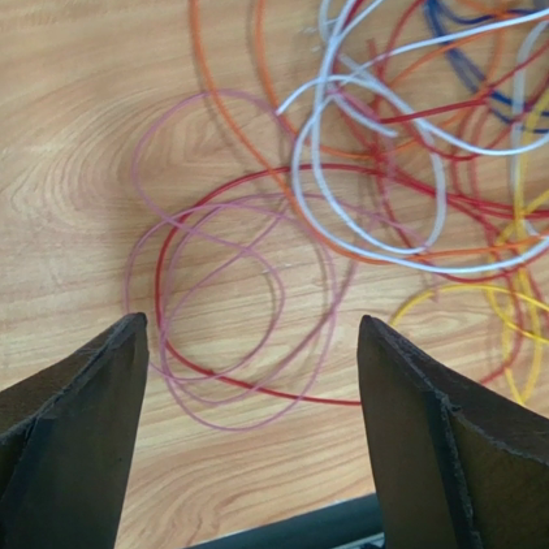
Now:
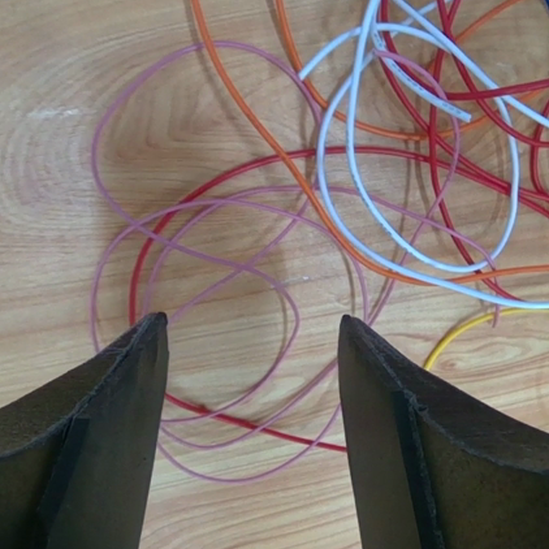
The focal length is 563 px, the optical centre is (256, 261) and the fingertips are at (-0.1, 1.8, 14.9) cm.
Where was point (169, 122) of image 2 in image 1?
[184, 149]
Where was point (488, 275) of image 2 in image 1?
[425, 256]
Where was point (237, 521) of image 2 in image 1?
[240, 471]
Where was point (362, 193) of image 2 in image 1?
[328, 198]
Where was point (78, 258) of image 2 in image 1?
[116, 251]
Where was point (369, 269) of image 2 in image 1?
[338, 256]
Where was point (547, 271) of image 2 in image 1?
[470, 255]
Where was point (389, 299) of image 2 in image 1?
[353, 281]
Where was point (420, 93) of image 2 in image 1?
[365, 123]
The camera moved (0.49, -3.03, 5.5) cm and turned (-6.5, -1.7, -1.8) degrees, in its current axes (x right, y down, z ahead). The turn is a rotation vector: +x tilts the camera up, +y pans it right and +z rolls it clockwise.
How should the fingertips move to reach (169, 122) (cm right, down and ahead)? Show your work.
In image 1: (184, 149)
Lens distortion: small
Without the rotation = (184, 149) rotated by (6.5, 1.7, 1.8) degrees = (204, 79)
Parallax in y = 79 - 122 = -43 px
Pixels from centre = 79 - 261 = -182 px
Depth = (focal length · move down - pixels from centre · move ahead) / parallax = (563 · (-3.03) - (-182) · 5.5) / (-43) = (-1705.89 - (-1001)) / (-43) = -704.89 / (-43) = 16.4 cm
Right of the camera = (x - centre x) · depth / focal length = (169 - 256) · 16.4 / 563 = -2.5 cm
Down from the camera = (y - centre y) · depth / focal length = (122 - 261) · 16.4 / 563 = -4.0 cm
From the fingertips = (right, down, depth) - fingertips = (-2.5, -4.0, 16.4) - (-0.1, 1.8, 14.9) = (-2.4, -5.8, 1.5) cm
Between the fingers? no
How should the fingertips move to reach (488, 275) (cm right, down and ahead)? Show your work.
In image 1: (425, 256)
Lens distortion: small
Without the rotation = (425, 256) rotated by (6.5, 1.7, 1.8) degrees = (446, 197)
Parallax in y = 197 - 275 = -78 px
Pixels from centre = 197 - 261 = -64 px
Depth = (focal length · move down - pixels from centre · move ahead) / parallax = (563 · (-3.03) - (-64) · 5.5) / (-78) = (-1705.89 - (-352)) / (-78) = -1353.89 / (-78) = 17.4 cm
Right of the camera = (x - centre x) · depth / focal length = (488 - 256) · 17.4 / 563 = 7.2 cm
Down from the camera = (y - centre y) · depth / focal length = (275 - 261) · 17.4 / 563 = 0.4 cm
From the fingertips = (right, down, depth) - fingertips = (7.2, 0.4, 17.4) - (-0.1, 1.8, 14.9) = (7.3, -1.4, 2.5) cm
Between the fingers? no
